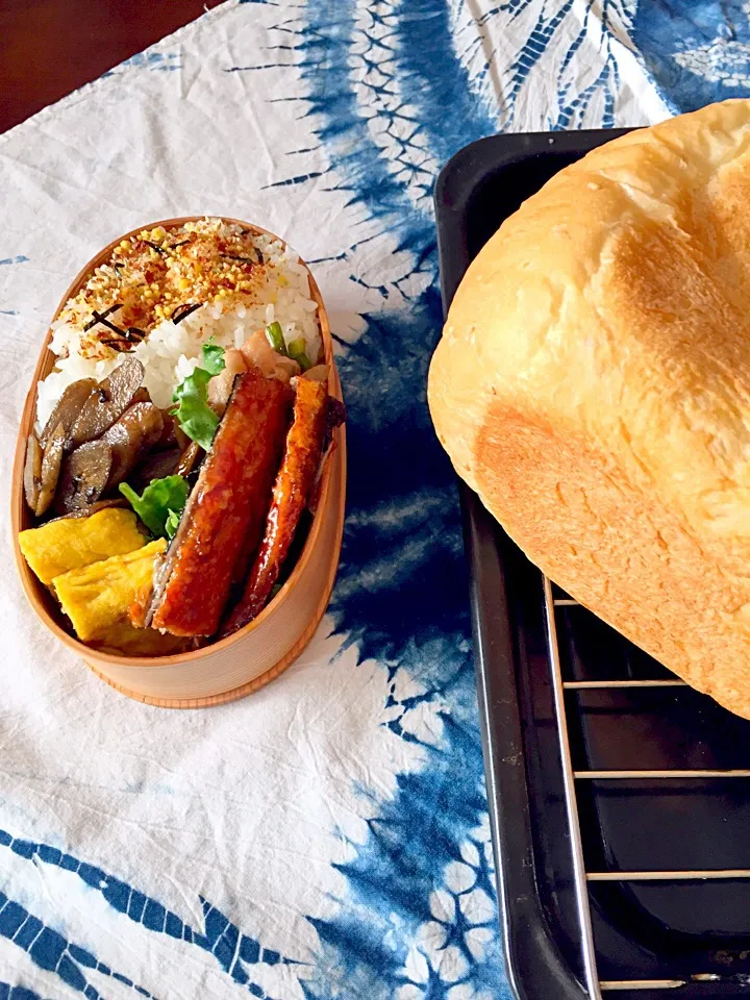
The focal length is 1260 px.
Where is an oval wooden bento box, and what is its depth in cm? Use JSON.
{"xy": [257, 636], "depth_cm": 42.9}
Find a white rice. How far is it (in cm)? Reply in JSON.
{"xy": [195, 331], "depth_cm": 46.5}
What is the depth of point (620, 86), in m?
0.57
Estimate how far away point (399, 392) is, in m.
0.51
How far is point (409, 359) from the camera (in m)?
0.51
